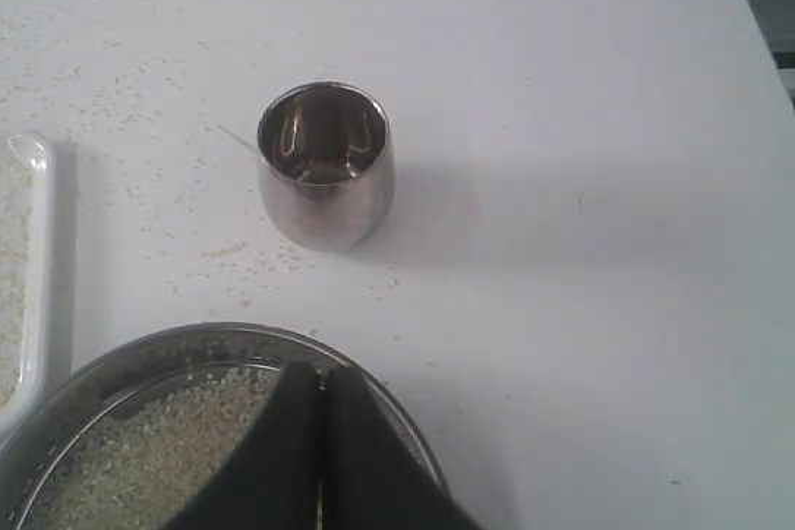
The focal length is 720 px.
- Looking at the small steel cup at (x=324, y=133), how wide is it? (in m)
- 0.067 metres.
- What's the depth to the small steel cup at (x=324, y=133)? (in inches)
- 16.0 inches.
